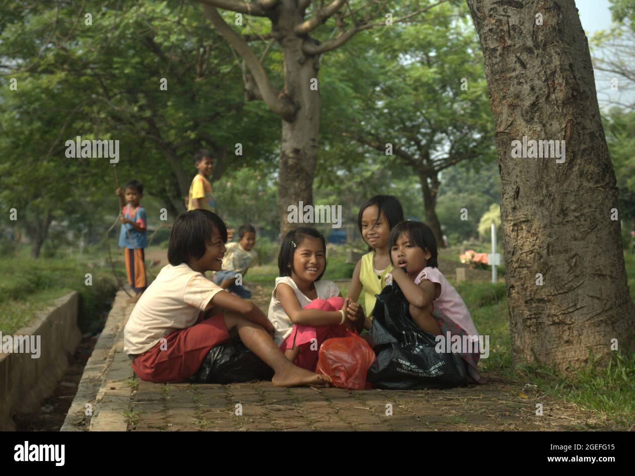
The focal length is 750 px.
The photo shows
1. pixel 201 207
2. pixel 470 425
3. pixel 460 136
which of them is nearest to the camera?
pixel 470 425

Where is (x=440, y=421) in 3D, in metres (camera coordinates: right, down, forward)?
(0.65, 0.97, 3.98)

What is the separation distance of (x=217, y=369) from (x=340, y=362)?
32.8 inches

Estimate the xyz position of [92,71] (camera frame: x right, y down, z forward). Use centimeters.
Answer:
(-542, -402, 1812)

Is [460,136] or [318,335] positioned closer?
[318,335]

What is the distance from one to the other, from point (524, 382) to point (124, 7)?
14020 millimetres

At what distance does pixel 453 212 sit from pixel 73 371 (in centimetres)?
5457

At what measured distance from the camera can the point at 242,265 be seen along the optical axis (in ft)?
27.2

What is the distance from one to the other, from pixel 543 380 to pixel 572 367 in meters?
0.22

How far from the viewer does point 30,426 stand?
6.38 metres

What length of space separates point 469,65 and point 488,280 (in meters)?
12.6

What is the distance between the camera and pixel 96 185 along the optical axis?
2196 centimetres

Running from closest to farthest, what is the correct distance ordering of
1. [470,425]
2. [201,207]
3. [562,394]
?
1. [470,425]
2. [562,394]
3. [201,207]

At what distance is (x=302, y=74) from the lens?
11.0 metres

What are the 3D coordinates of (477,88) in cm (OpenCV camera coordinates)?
(514, -483, 2427)

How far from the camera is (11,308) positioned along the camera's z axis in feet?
27.0

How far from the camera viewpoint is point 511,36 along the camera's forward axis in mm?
5107

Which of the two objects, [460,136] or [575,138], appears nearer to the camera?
[575,138]

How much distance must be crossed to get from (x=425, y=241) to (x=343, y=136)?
19.5m

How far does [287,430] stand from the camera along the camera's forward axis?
148 inches

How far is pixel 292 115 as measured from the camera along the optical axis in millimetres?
10866

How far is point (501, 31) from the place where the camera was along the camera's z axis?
515 cm

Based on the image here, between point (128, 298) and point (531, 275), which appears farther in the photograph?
point (128, 298)
